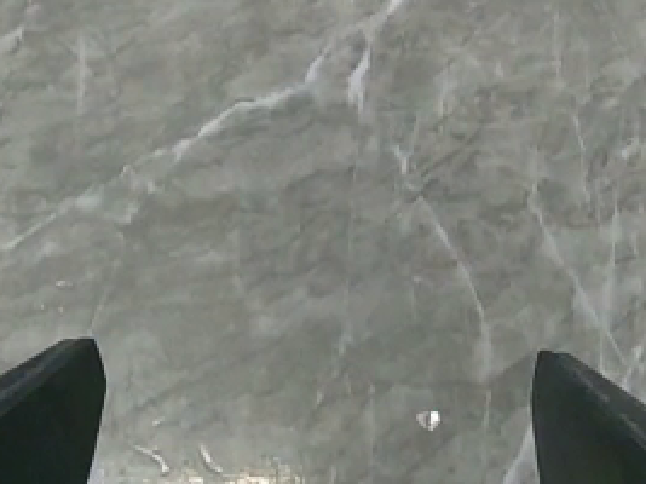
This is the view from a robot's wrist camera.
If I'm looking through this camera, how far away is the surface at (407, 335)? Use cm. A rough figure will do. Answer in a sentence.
From where the picture was taken, the surface at (407, 335) is about 31 cm away.

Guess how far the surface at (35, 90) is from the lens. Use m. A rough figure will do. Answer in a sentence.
The distance between the lens and the surface at (35, 90) is 0.33 m.

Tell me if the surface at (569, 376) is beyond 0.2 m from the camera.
No

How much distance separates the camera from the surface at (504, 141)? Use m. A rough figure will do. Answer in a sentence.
Seen from the camera, the surface at (504, 141) lies at a depth of 0.33 m.

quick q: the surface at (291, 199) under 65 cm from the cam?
Yes

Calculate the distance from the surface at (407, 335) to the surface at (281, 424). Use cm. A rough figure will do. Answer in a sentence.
The distance of the surface at (407, 335) from the surface at (281, 424) is about 5 cm.

